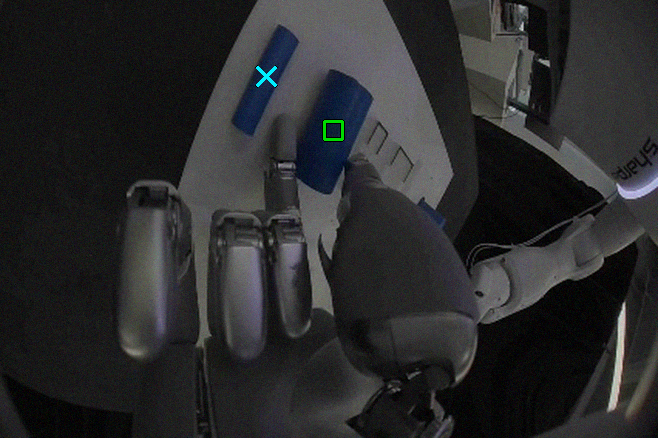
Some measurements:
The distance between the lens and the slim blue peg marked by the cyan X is 100 mm.
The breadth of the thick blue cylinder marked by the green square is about 32 mm.
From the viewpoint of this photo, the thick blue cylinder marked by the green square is 122 mm away.
